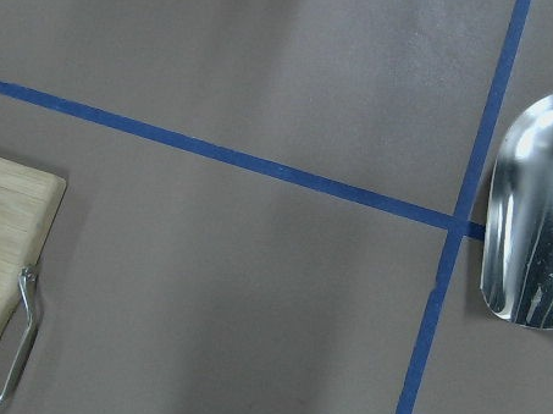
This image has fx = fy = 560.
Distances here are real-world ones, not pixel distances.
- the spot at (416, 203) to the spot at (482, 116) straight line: 2.9 inches
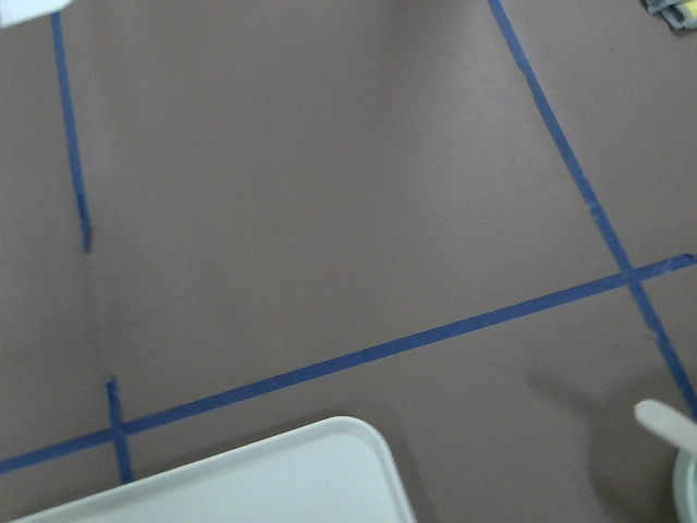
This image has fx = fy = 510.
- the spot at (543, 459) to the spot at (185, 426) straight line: 9.8 inches
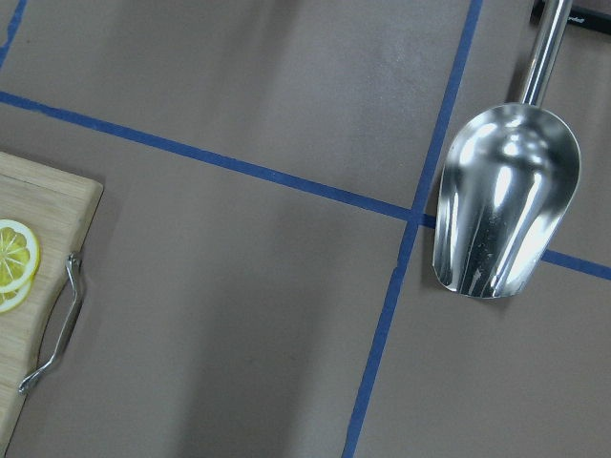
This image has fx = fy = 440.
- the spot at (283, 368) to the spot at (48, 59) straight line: 13.6 inches
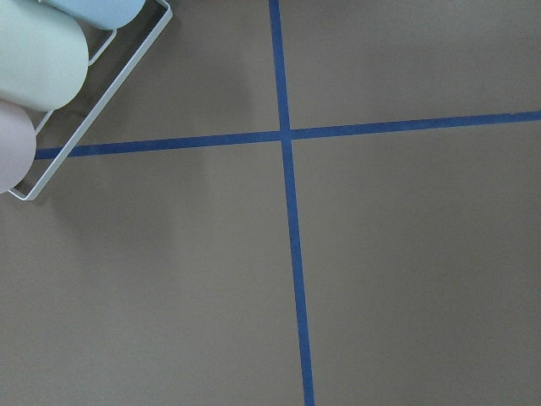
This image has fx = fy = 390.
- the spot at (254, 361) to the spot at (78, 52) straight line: 12.1 inches
